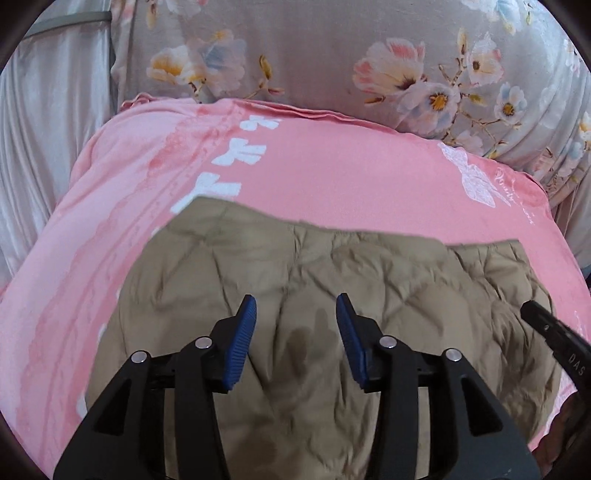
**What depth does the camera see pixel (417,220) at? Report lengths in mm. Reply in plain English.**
Pixel (417,220) sits 334 mm from the camera.

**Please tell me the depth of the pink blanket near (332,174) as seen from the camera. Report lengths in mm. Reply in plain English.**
The z-distance from the camera to the pink blanket near (332,174) is 406 mm.

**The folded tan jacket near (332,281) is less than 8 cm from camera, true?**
Nope

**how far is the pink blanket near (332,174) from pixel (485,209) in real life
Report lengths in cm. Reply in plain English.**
A string stretched from pixel (485,209) to the pink blanket near (332,174) would measure 37.1 cm.

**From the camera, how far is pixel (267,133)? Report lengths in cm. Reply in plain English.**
The distance between the lens and pixel (267,133) is 48.7 cm.

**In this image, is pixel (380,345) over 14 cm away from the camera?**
Nope

